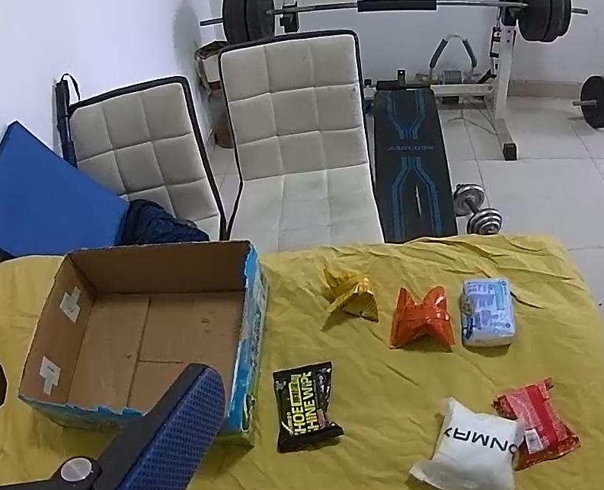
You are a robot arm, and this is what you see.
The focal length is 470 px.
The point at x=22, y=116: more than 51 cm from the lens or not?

yes

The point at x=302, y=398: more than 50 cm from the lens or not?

yes

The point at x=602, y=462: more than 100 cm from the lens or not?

no

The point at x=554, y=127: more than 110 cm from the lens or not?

yes

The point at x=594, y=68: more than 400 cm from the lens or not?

no

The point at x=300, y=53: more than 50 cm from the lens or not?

yes

